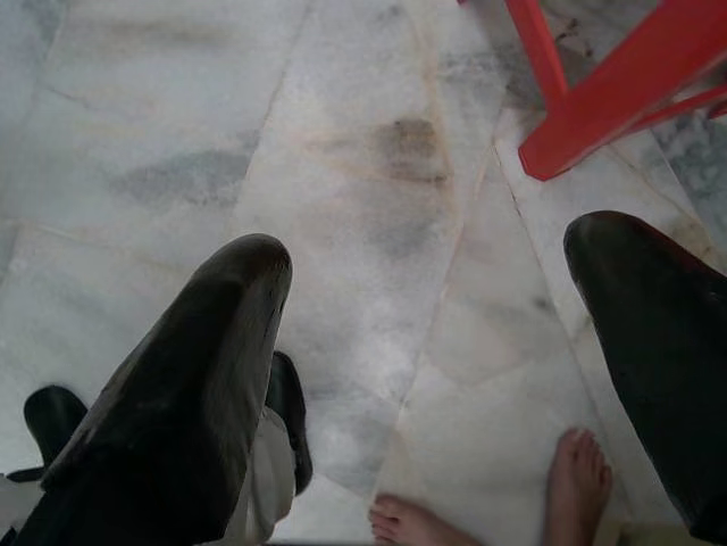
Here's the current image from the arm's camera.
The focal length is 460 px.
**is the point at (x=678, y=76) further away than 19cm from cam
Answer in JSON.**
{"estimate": true}

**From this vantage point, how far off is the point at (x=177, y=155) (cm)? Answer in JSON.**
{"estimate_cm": 65.2}

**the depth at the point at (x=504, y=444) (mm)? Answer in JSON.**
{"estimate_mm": 677}

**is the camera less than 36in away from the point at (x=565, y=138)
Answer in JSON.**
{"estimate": true}

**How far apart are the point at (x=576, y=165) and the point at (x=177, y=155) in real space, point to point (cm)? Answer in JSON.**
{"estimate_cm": 60.0}

